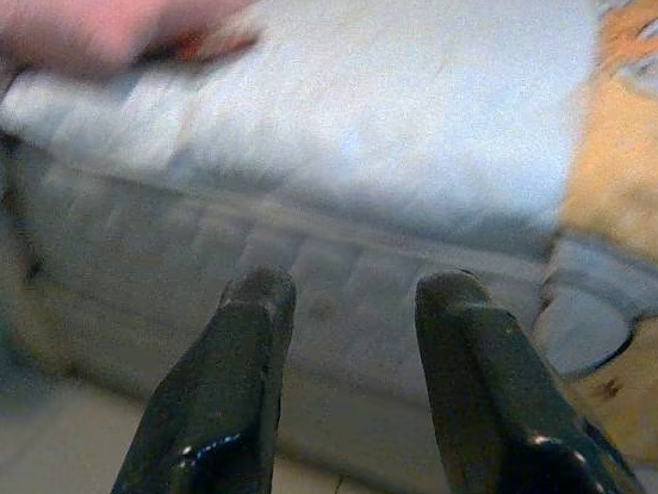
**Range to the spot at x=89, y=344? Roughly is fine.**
0.92 meters.

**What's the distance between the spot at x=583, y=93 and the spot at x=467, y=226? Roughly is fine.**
0.24 meters.

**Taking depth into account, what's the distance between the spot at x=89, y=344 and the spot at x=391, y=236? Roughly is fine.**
0.68 meters.

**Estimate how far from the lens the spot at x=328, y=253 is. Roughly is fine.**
0.58 meters.

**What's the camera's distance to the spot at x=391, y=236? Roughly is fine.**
0.53 meters.

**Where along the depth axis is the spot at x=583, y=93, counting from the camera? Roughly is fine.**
0.58 meters.

